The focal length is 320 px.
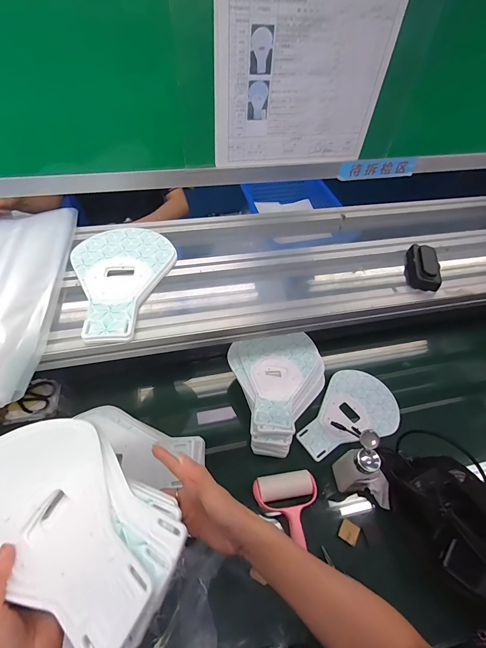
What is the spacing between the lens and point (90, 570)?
0.285 meters

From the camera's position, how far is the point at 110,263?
55.6 cm

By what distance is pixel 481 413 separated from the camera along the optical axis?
1174 mm

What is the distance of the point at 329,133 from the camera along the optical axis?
438 millimetres

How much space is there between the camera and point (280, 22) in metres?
0.337

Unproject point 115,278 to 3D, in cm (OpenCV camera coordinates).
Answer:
(-21.6, -7.7, 53.6)

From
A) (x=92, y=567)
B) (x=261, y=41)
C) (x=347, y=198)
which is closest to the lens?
(x=92, y=567)

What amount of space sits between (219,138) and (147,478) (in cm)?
54.5

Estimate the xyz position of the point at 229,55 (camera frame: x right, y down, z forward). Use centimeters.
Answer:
(-1.5, -29.5, 34.8)

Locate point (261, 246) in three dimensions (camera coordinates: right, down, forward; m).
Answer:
(0.056, -0.237, 0.973)

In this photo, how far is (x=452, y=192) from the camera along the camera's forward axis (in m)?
0.765

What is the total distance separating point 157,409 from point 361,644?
846 millimetres

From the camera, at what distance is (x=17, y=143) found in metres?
0.716

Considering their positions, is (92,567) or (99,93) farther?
(99,93)

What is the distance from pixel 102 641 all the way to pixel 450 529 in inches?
21.11

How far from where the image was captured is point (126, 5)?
2.125 ft

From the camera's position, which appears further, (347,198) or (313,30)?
(347,198)

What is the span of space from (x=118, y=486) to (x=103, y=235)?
450mm

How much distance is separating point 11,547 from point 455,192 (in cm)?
101.1

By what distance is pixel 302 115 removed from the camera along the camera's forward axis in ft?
1.359

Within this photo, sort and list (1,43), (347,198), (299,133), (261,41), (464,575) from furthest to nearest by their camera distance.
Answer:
(347,198) > (1,43) > (464,575) > (299,133) > (261,41)

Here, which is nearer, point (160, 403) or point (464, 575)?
point (464, 575)

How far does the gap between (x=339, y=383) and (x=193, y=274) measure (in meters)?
0.447
